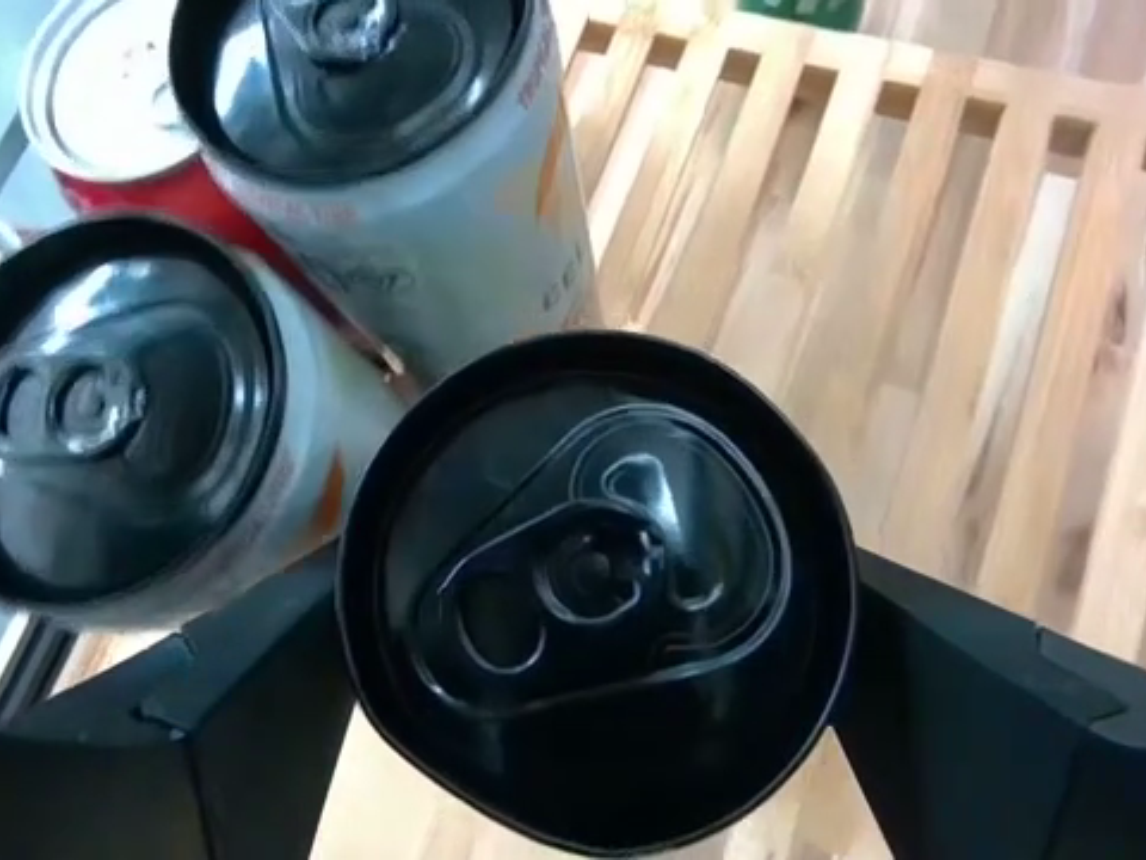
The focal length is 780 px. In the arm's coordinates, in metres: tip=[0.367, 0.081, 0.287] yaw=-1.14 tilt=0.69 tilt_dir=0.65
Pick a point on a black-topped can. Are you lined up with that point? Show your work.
Black-topped can: pixel (598, 586)
Spot straight below the gripper: (590, 571)
Gap right in the image ≈ 0.003 m
Gap up in the image ≈ -0.006 m
Image right, in the arm's axes = (cos(yaw), sin(yaw)) = (cos(-1.14), sin(-1.14)) = (0.418, -0.909)
Image up, in the arm's axes = (-sin(yaw), cos(yaw)) = (0.909, 0.418)
Move = gap right × image right + gap up × image up = 0.003 × (0.418, -0.909) + (-0.006) × (0.909, 0.418) = (-0.004, -0.005) m
Goal = tip + move = (0.367, 0.081) + (-0.004, -0.005) = (0.363, 0.076) m
Distance to move = √((-0.004)² + (-0.005)²) = 0.006 m
Lined up (within 0.02 m)? 0.006 < 0.02, so yes
